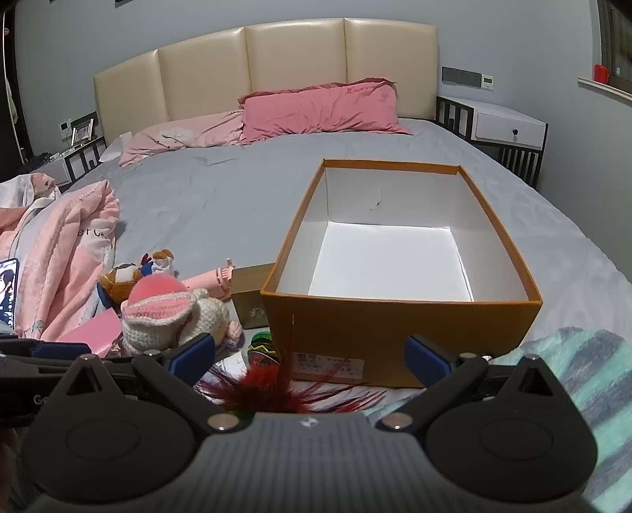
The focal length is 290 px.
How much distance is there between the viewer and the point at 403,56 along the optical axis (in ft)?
3.64

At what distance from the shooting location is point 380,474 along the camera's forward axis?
0.04 metres

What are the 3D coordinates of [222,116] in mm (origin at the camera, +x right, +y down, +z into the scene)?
(-414, -695, 1201)

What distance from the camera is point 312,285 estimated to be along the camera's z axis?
0.38 m

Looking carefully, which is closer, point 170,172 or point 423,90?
point 170,172

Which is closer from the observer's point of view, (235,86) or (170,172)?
(170,172)

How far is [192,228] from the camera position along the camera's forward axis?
542 mm

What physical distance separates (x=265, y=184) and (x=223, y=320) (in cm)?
47.5

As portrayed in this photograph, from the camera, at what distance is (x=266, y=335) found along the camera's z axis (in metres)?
0.28

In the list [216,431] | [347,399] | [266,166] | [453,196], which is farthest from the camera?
[266,166]

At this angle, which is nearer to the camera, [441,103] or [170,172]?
[170,172]

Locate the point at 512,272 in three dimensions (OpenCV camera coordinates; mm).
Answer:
(184, 6, 227)

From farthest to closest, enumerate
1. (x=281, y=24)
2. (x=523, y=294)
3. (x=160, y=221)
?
(x=281, y=24) → (x=160, y=221) → (x=523, y=294)

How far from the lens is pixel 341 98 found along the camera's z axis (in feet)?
3.70

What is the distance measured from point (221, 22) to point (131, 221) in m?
1.19

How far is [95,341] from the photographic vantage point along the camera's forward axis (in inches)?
11.76

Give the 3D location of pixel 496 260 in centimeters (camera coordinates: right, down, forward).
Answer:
(19.1, -0.5, 26.4)

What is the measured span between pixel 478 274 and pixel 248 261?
0.33m

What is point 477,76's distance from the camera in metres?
1.19

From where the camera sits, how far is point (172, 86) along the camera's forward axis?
3.870 ft

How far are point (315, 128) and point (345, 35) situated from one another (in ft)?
1.82

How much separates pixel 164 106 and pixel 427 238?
1480 millimetres

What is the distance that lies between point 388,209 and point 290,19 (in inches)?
50.28
